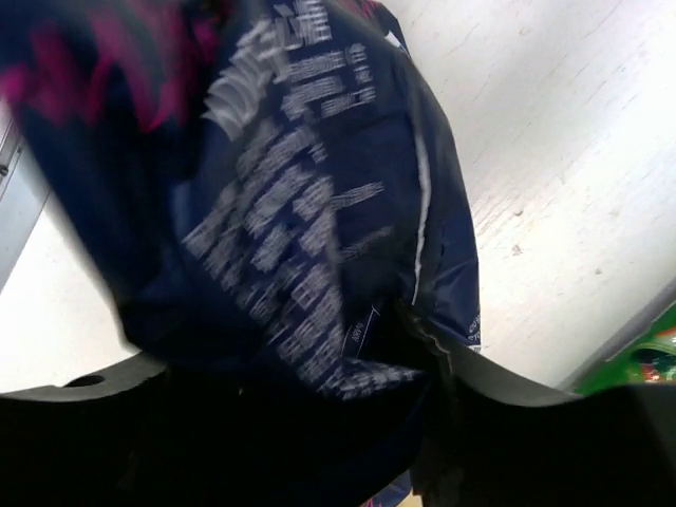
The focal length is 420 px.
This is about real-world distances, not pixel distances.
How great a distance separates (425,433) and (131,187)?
0.077 meters

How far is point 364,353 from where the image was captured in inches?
4.68

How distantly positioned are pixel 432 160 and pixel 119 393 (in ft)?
0.311

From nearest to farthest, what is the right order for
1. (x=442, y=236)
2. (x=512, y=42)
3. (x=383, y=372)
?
1. (x=383, y=372)
2. (x=442, y=236)
3. (x=512, y=42)

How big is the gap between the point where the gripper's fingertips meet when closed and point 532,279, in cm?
12.6

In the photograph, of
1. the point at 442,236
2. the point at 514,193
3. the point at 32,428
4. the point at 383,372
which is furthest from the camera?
the point at 514,193

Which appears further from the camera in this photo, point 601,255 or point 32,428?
point 601,255

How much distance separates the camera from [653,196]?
0.196 meters

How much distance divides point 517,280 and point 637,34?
11.8 cm

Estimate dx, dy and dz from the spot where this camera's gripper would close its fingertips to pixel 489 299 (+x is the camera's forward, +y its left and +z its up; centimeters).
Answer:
(6.9, -8.6, -0.4)

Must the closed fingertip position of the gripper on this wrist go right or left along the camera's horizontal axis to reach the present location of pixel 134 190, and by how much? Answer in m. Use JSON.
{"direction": "left", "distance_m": 0.030}

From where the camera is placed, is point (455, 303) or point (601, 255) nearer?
point (455, 303)

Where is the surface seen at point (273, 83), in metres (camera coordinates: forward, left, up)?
(0.080, 0.013, 0.034)

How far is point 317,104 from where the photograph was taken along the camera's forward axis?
8.7cm

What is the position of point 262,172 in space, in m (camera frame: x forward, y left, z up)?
(0.079, 0.015, 0.017)

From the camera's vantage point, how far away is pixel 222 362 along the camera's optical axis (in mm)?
86

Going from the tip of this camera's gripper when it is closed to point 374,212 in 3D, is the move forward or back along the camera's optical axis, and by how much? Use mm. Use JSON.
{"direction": "back", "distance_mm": 44}

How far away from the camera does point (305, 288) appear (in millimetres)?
86

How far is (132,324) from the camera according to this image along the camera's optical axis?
0.078 meters

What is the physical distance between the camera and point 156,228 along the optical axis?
0.241ft

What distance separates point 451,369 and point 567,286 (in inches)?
6.50

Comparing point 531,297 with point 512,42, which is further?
point 531,297

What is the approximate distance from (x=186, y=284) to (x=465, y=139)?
154 millimetres

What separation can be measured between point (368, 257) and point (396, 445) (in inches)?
1.89

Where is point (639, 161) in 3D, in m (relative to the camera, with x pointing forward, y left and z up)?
(0.190, -0.140, 0.046)

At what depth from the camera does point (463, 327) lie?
14.8 centimetres

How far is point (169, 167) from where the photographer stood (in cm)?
7.3
